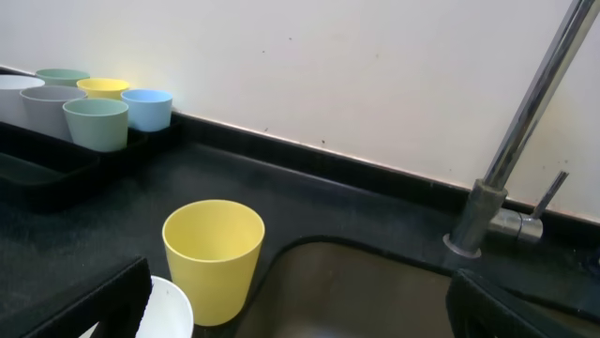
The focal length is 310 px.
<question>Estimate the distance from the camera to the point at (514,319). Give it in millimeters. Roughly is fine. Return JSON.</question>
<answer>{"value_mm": 68}</answer>
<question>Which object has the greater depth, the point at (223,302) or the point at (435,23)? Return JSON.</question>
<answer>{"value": "point at (435,23)"}</answer>
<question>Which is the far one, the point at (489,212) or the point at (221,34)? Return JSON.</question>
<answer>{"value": "point at (221,34)"}</answer>
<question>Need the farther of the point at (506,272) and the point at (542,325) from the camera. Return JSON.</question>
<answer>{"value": "point at (506,272)"}</answer>
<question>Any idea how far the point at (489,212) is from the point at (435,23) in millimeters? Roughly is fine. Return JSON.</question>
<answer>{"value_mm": 253}</answer>
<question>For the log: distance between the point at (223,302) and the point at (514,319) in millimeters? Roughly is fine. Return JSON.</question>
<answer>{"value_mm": 218}</answer>
